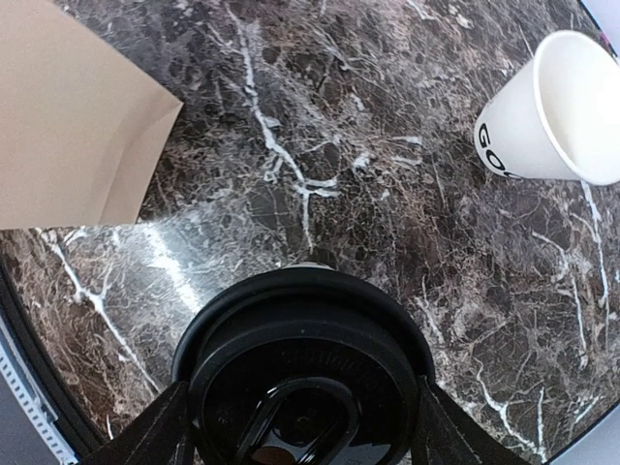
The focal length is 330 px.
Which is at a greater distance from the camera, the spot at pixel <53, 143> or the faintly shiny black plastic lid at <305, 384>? The spot at pixel <53, 143>.
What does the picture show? A round black lid-like object is at the bottom of the view, above a dark marbled surface with a white paper cup and a tan cardboard-like object on it.
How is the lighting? Bright, with a glare on the surface.
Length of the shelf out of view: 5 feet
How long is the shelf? 5 feet
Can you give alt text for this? Close view of a black round object over a brown marble-patterned surface, near a white cup.
